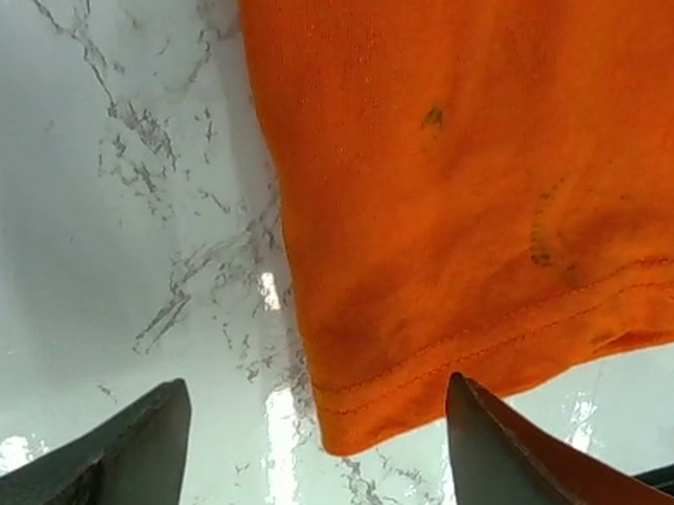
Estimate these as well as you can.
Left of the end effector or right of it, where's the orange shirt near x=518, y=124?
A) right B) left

A) right

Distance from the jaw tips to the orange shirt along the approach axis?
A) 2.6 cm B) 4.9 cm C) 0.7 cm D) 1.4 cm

B) 4.9 cm

